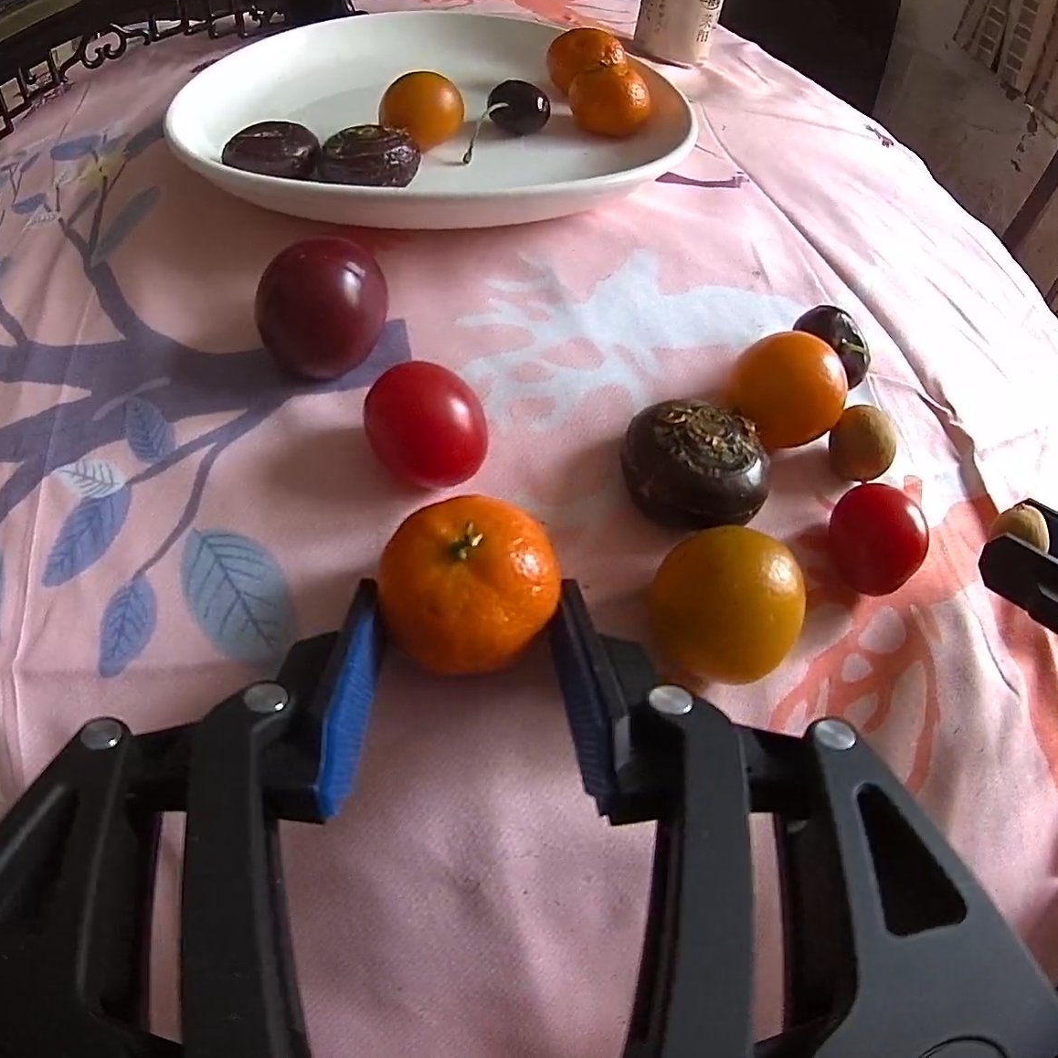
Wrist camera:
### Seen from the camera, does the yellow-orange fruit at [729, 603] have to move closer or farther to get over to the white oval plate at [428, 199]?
farther

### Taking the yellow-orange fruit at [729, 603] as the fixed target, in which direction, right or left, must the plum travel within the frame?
right

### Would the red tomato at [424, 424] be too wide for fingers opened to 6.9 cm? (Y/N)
N

